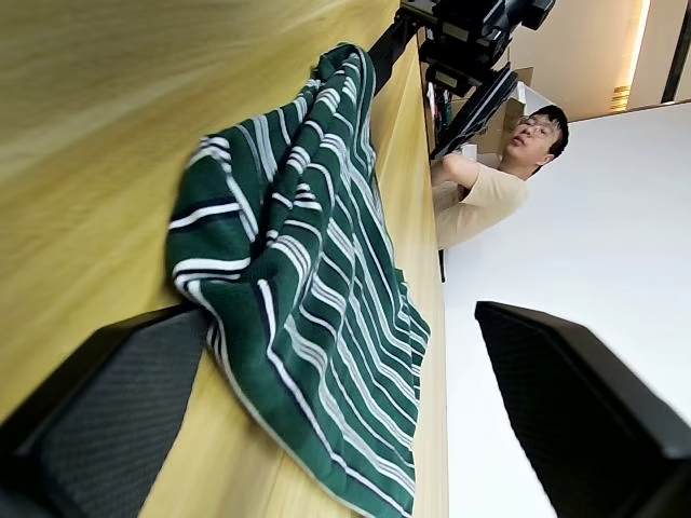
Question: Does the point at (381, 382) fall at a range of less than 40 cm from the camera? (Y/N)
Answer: Y

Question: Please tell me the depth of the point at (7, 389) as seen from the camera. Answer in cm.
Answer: ~6.6 cm

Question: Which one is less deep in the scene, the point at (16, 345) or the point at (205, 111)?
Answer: the point at (16, 345)

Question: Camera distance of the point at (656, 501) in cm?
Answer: ~4.7 cm

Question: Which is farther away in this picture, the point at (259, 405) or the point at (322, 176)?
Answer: the point at (322, 176)

